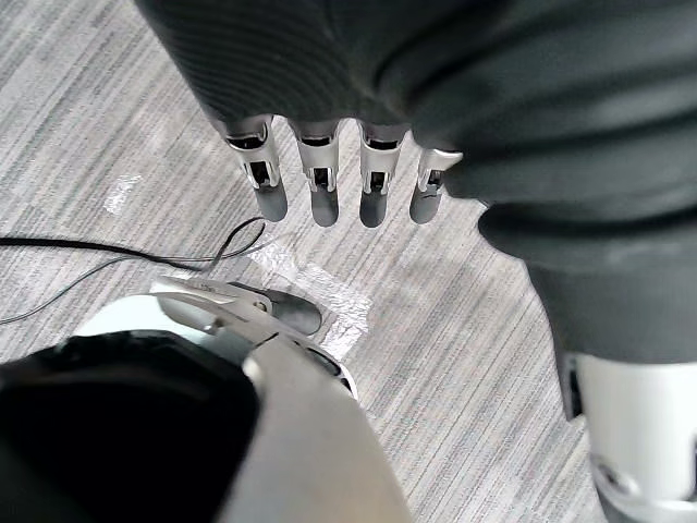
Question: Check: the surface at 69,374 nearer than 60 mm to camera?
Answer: no

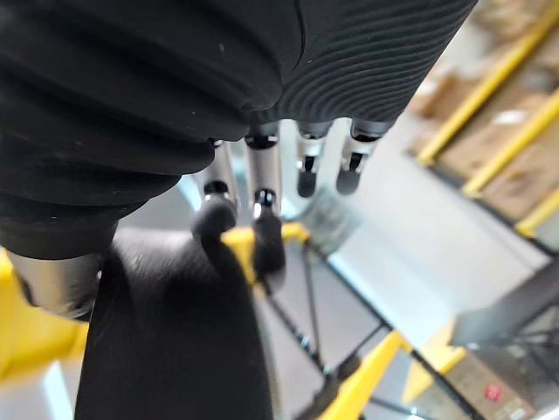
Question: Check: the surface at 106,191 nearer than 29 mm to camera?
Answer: no

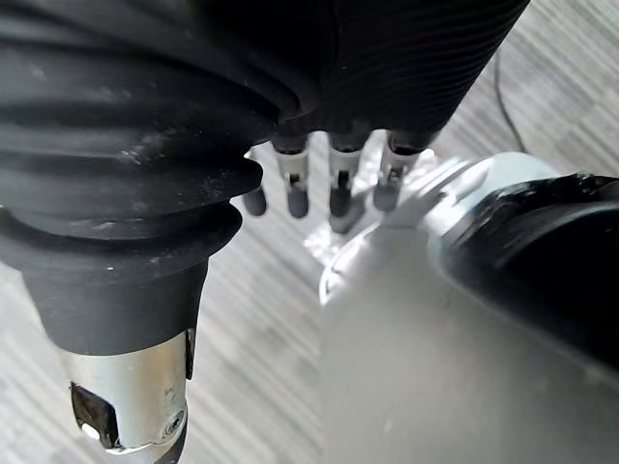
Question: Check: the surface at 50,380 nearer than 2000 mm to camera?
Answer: yes

